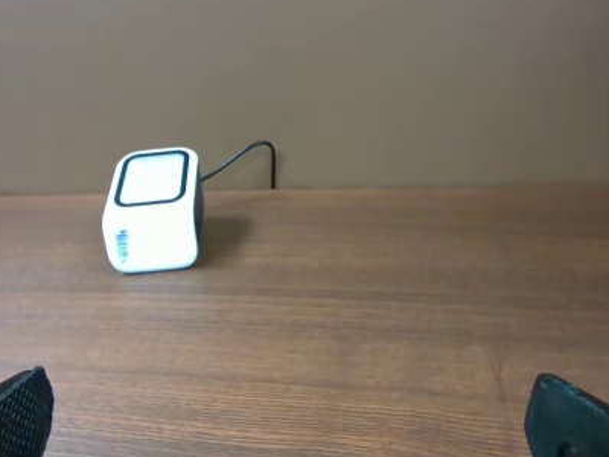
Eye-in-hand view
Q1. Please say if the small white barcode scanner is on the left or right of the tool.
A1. left

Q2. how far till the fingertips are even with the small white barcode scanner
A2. Approx. 0.359 metres.

